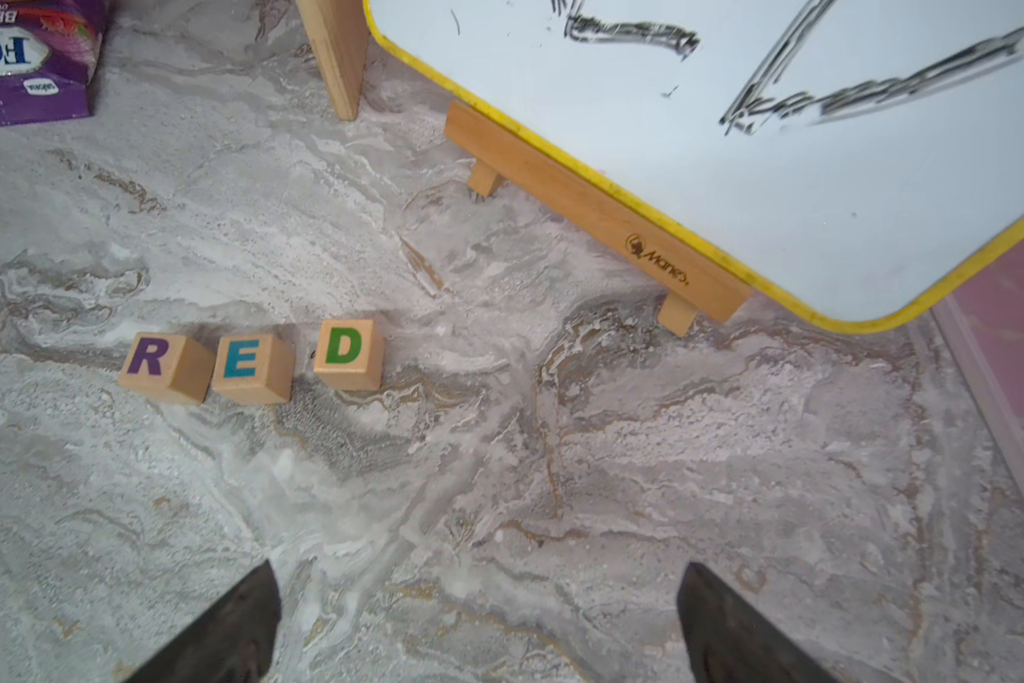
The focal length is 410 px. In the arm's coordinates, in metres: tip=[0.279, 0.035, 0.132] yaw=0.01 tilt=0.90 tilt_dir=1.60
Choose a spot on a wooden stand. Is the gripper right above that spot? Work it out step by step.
Wooden stand: at (704, 289)
Spot straight below the gripper: (477, 574)
Error right in the picture ≈ 0.110 m
Error up in the picture ≈ 0.120 m
Picture right, in the arm's axes = (cos(yaw), sin(yaw)) = (cos(0.01), sin(0.01)) = (1.000, 0.010)
Picture up, in the arm's axes = (-sin(yaw), cos(yaw)) = (-0.010, 1.000)
Move = error right * picture right + error up * picture up = 0.110 * (1.000, 0.010) + 0.120 * (-0.010, 1.000) = (0.109, 0.121) m
New position = tip + move = (0.279, 0.035) + (0.109, 0.121) = (0.388, 0.156) m
Length of the move = sqrt(0.109^2 + 0.121^2) = 0.163 m
Lined up (within 0.02 m)? 0.163 >= 0.02, so no
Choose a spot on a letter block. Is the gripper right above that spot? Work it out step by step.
Letter block: at (348, 354)
Spot straight below the gripper: (477, 574)
Error right in the picture ≈ -0.069 m
Error up in the picture ≈ 0.099 m
Picture right, in the arm's axes = (cos(yaw), sin(yaw)) = (cos(0.01), sin(0.01)) = (1.000, 0.010)
Picture up, in the arm's axes = (-sin(yaw), cos(yaw)) = (-0.010, 1.000)
Move = error right * picture right + error up * picture up = -0.069 * (1.000, 0.010) + 0.099 * (-0.010, 1.000) = (-0.070, 0.098) m
New position = tip + move = (0.279, 0.035) + (-0.070, 0.098) = (0.209, 0.133) m
Length of the move = sqrt((-0.070)^2 + 0.098^2) = 0.120 m
Lined up (within 0.02 m)? 0.120 >= 0.02, so no
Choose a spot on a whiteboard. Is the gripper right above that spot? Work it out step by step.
Whiteboard: at (829, 137)
Spot straight below the gripper: (477, 574)
Error right in the picture ≈ 0.143 m
Error up in the picture ≈ 0.154 m
Picture right, in the arm's axes = (cos(yaw), sin(yaw)) = (cos(0.01), sin(0.01)) = (1.000, 0.010)
Picture up, in the arm's axes = (-sin(yaw), cos(yaw)) = (-0.010, 1.000)
Move = error right * picture right + error up * picture up = 0.143 * (1.000, 0.010) + 0.154 * (-0.010, 1.000) = (0.141, 0.155) m
New position = tip + move = (0.279, 0.035) + (0.141, 0.155) = (0.420, 0.190) m
Length of the move = sqrt(0.141^2 + 0.155^2) = 0.210 m
Lined up (within 0.02 m)? 0.210 >= 0.02, so no
